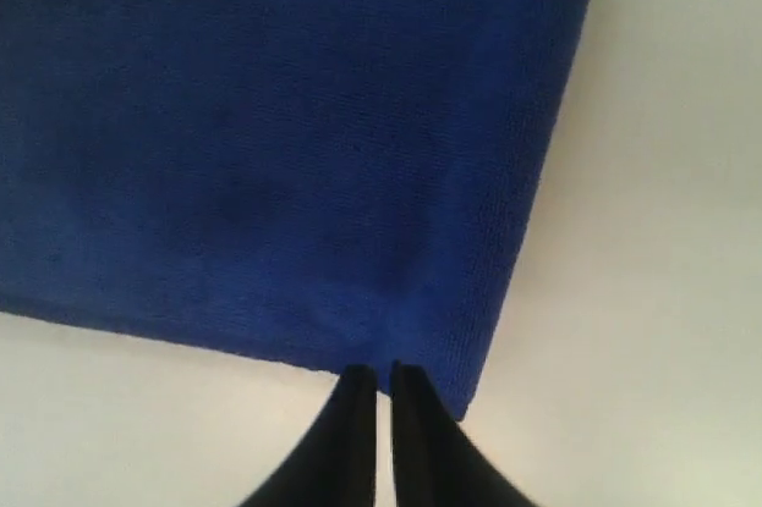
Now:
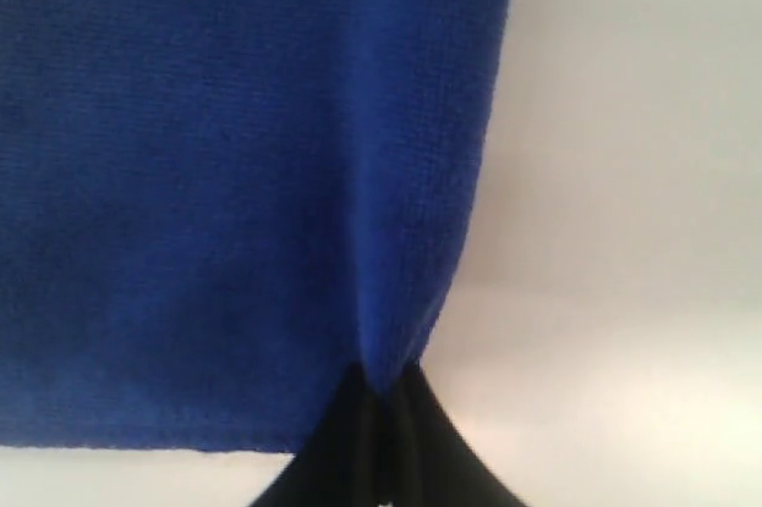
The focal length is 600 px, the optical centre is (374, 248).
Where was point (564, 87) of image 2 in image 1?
[599, 147]
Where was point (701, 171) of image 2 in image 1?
[693, 218]
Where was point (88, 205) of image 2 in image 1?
[263, 190]
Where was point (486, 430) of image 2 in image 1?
[513, 391]
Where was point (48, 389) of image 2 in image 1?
[215, 312]
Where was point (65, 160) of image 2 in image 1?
[254, 158]
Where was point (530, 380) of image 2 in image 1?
[551, 357]
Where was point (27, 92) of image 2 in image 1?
[238, 111]
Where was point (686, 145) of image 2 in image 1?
[684, 199]
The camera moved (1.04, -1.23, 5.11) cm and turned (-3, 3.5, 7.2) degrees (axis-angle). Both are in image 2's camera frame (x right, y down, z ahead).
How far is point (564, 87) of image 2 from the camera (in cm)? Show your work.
Same point in image 1: (599, 147)
Lens distortion: small
Corrected for the turn = (599, 147) rotated by (3, -3.5, -7.2) degrees = (544, 92)
Shift in x = 544 - 564 = -20 px
Pixels from centre = 544 - 374 = 170 px
Depth = (focal length * move right - pixels from centre * move ahead) / shift = (600 * 1.04 - 170 * 5.11) / (-20) = (624 - 868.7) / (-20) = -244.7 / (-20) = 12.2 cm
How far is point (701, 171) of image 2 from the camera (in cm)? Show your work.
Same point in image 1: (693, 218)
Lens distortion: small
Corrected for the turn = (693, 218) rotated by (3, -3.5, -7.2) degrees = (641, 151)
Shift in x = 641 - 701 = -60 px
Pixels from centre = 641 - 374 = 267 px
Depth = (focal length * move right - pixels from centre * move ahead) / shift = (600 * 1.04 - 267 * 5.11) / (-60) = (624 - 1364.37) / (-60) = -740.37 / (-60) = 12.3 cm
